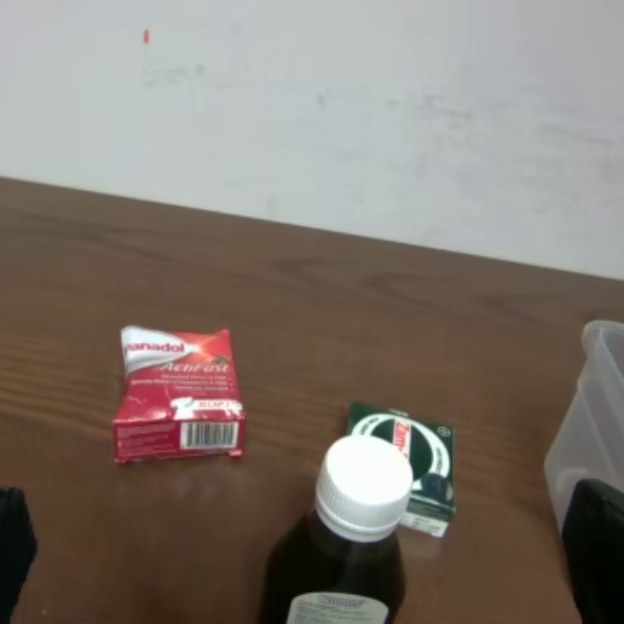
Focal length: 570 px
Depth relative to the camera, the white cap at pixel (x=363, y=486) vs the green Zam-Buk box at pixel (x=422, y=439): closer or farther? closer
Does the white cap at pixel (x=363, y=486) come in wider than 1 cm? Write 1 for yes and 0 for no. 1
To be placed on the green Zam-Buk box at pixel (x=422, y=439), does the bottle have to go down or up in the frame? up
If the bottle at pixel (x=337, y=565) marks the destination, how far should the white cap at pixel (x=363, y=486) travel left/right, up/down and forward/back as the camera sees it? Answer in cm. left 0.7, down 3.0, forward 1.1
